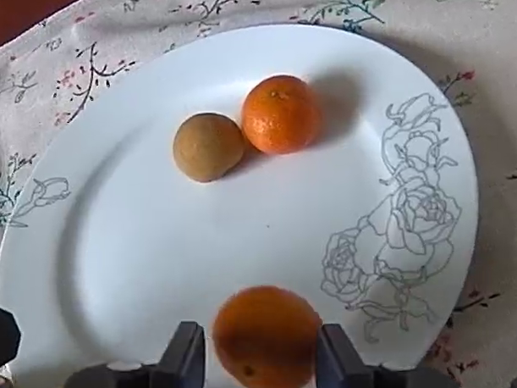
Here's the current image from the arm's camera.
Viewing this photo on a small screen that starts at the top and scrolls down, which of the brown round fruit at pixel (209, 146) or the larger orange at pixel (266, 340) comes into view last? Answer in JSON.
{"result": "the larger orange"}
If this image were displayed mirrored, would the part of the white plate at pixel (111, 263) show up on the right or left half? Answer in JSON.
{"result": "right"}
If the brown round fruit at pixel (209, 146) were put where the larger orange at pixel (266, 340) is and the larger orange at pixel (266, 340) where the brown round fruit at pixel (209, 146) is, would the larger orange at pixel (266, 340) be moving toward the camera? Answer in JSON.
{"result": "no"}
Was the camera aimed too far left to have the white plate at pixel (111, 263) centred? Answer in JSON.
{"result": "no"}
